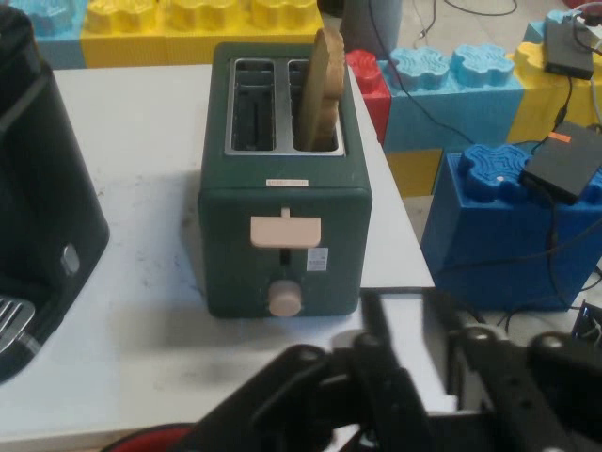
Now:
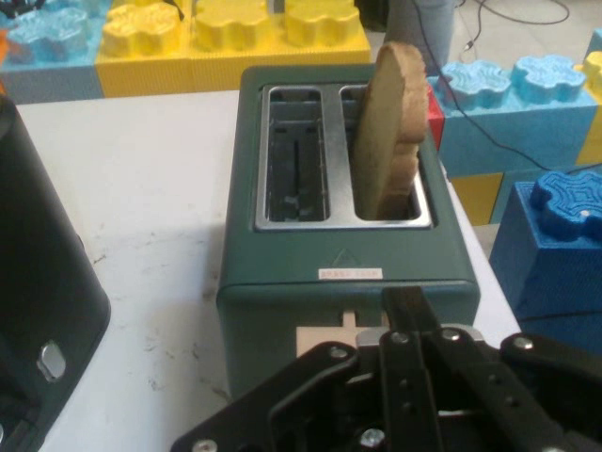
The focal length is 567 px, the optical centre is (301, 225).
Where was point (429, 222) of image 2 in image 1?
[343, 153]
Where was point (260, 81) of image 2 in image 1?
[228, 54]
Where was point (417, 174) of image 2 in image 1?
[337, 121]
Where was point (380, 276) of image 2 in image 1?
[306, 184]
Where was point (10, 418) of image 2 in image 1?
[39, 301]
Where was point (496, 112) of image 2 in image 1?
[435, 93]
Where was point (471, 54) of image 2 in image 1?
[424, 41]
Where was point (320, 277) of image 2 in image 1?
[267, 184]
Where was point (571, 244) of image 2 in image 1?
[488, 204]
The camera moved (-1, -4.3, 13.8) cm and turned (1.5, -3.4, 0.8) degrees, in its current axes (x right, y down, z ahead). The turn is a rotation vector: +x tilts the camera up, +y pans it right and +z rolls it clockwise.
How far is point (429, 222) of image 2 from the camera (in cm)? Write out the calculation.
Same point in image 1: (343, 153)
Lens distortion: small
Without the rotation = (343, 153) rotated by (-1.5, 3.4, -0.8) degrees = (376, 167)
Disparity in y = 167 - 222 = -55 px
Pixels from centre = 167 - 225 = -58 px
Depth = (focal length * move down - pixels from centre * move ahead) / disparity = (567 * (-4.3) - (-58) * 13.8) / (-55) = (-2438.1 - (-800.4)) / (-55) = -1637.7 / (-55) = 29.8 cm
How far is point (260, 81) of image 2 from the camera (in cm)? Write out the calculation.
Same point in image 1: (228, 54)
Lens distortion: small
Without the rotation = (228, 54) rotated by (-1.5, 3.4, -0.8) degrees = (260, 72)
Disparity in y = 72 - 81 = -9 px, too small to triangulate
Estimated depth ≈ 40.6 cm
